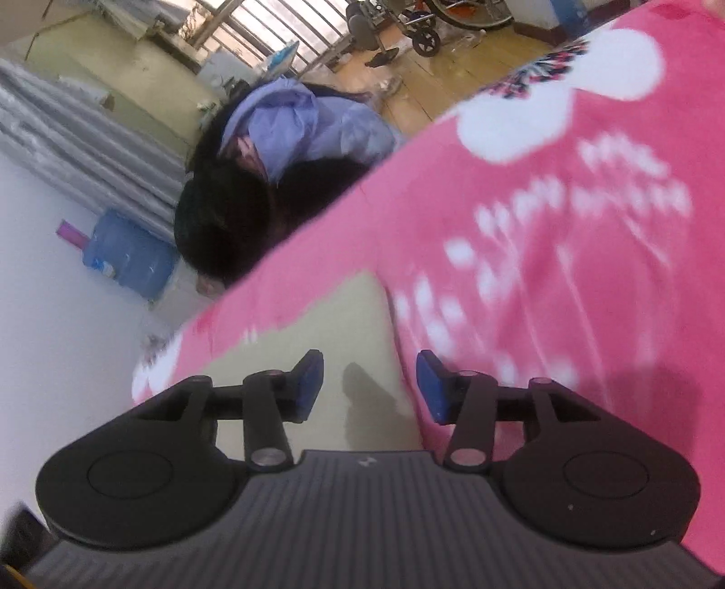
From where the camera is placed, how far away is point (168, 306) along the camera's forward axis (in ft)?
3.721

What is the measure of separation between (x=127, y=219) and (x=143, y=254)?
15.9 cm

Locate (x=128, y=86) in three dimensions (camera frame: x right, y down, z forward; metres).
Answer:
(-1.155, -0.966, 1.070)

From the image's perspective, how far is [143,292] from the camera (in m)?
1.133

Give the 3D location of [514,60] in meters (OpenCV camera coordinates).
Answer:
(0.555, -0.870, 0.977)

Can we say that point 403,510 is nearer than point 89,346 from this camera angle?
Yes

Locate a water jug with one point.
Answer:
(127,263)

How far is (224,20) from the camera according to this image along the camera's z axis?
175.1 centimetres

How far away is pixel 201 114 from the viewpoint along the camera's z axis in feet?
4.563

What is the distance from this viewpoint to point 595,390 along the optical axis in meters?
0.101

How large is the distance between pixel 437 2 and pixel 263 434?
5.418ft

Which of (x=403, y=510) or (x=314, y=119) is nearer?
(x=403, y=510)

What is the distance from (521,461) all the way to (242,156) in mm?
614

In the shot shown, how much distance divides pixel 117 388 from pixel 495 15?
7.348ft

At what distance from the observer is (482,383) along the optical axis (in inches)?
3.41

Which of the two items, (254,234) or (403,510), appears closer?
(403,510)

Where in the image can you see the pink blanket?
[567,227]

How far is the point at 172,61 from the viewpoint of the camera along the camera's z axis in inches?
55.39

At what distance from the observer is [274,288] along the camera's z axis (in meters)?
0.263
